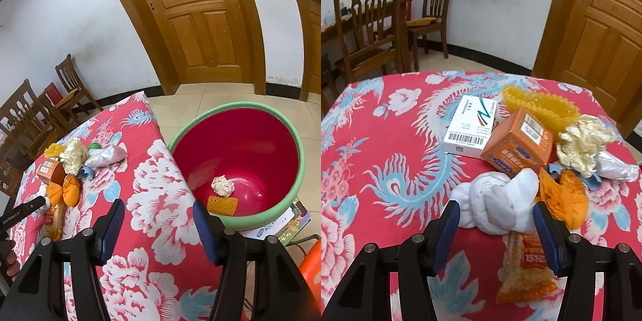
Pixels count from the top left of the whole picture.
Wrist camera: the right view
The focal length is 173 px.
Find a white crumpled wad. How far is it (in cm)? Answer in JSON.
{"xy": [499, 201], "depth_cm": 11.9}
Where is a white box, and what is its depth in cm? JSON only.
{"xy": [471, 125], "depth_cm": 19.3}
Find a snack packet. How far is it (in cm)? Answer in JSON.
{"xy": [527, 273], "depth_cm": 11.1}
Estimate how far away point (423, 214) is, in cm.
14.6
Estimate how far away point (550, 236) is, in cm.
8.0
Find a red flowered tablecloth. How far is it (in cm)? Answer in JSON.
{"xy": [384, 148], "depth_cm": 18.0}
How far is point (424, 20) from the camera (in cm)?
108.0
